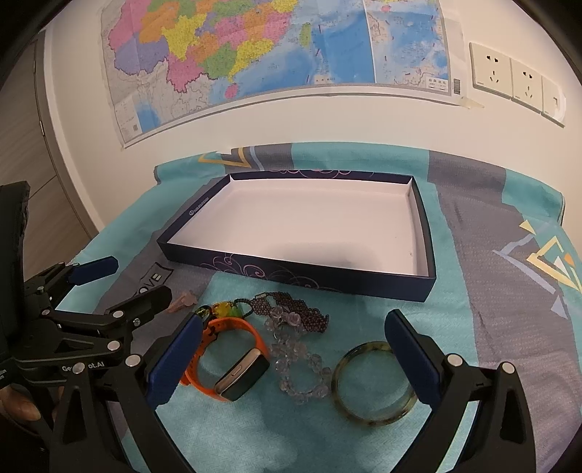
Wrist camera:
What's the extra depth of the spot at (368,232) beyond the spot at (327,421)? about 5.0 in
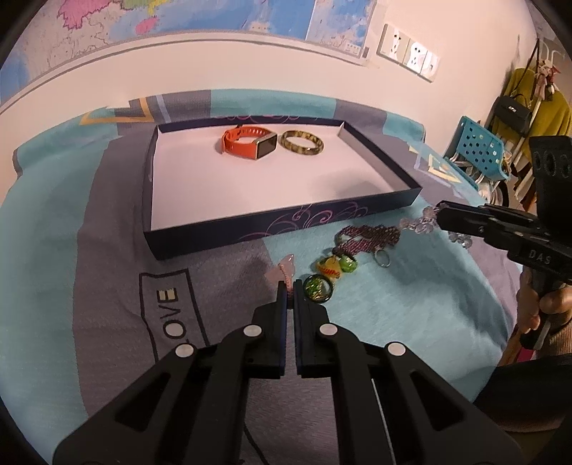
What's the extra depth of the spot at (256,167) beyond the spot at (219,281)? about 3.7 in
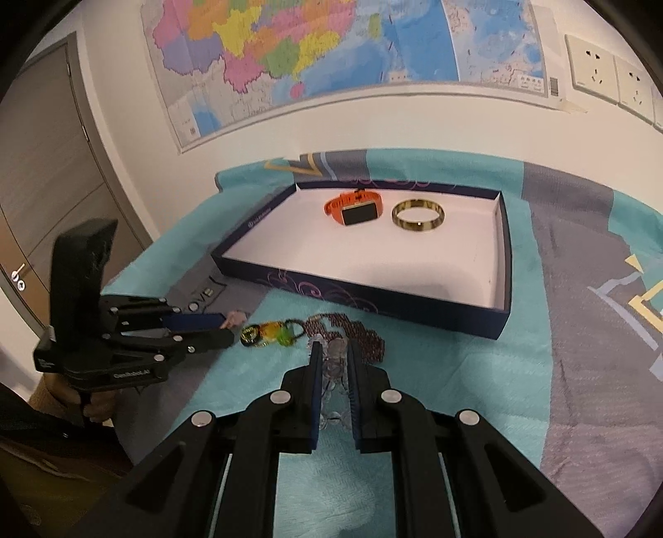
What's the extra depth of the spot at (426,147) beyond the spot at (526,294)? about 6.6 in
